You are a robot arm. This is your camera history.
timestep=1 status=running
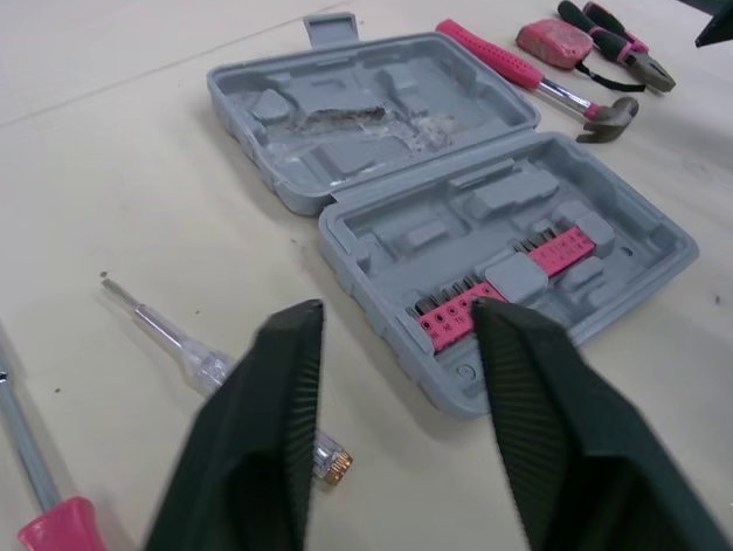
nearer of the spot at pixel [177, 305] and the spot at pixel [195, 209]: the spot at pixel [177, 305]
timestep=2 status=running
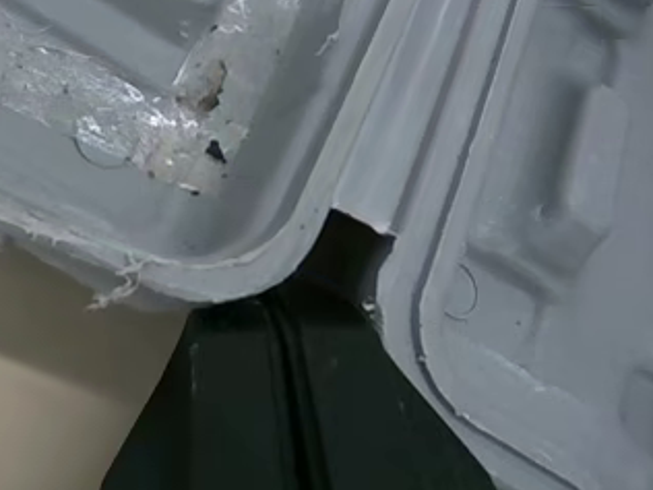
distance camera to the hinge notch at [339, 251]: 9 centimetres
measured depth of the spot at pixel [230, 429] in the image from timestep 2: 7 centimetres
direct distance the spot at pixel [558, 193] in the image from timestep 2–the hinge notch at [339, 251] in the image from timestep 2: 4 centimetres
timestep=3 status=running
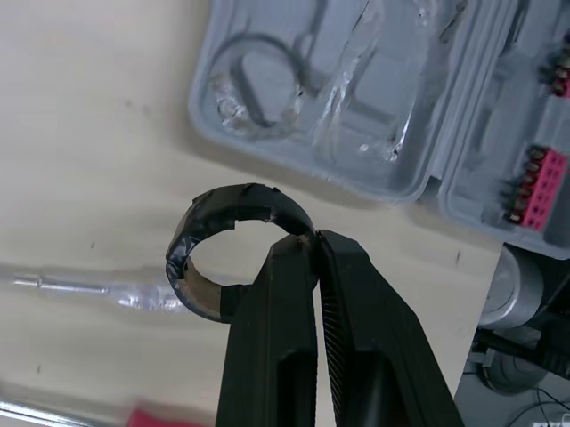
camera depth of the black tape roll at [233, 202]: 9 centimetres
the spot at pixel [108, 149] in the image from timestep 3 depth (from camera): 15 centimetres
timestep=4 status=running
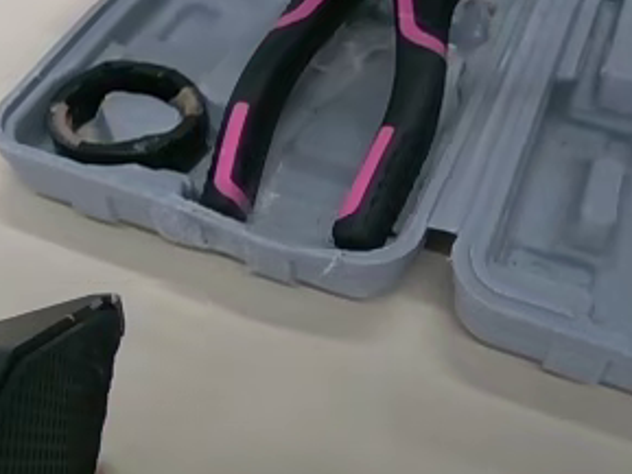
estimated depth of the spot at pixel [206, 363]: 20 centimetres
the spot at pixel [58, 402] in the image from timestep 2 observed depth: 10 centimetres
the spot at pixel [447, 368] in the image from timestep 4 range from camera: 20 centimetres
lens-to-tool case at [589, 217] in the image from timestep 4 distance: 22 centimetres
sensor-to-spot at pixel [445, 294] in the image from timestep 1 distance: 22 centimetres
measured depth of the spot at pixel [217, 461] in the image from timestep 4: 18 centimetres
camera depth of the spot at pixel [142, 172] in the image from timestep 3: 16 centimetres
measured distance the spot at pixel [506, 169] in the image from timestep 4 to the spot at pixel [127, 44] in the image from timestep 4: 12 centimetres
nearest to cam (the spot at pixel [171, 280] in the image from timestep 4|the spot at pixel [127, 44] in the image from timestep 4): the spot at pixel [171, 280] in the image from timestep 4
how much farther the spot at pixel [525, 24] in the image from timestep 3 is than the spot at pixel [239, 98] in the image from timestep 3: 3 centimetres
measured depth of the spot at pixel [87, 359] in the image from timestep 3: 16 centimetres
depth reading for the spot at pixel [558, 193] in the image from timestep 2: 12 centimetres
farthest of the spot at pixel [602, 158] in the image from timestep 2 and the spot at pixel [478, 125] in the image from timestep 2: the spot at pixel [602, 158] in the image from timestep 2
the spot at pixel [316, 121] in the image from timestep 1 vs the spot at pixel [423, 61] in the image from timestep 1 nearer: the spot at pixel [316, 121] in the image from timestep 1
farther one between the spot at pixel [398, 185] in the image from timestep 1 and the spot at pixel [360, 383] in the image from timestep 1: the spot at pixel [398, 185] in the image from timestep 1
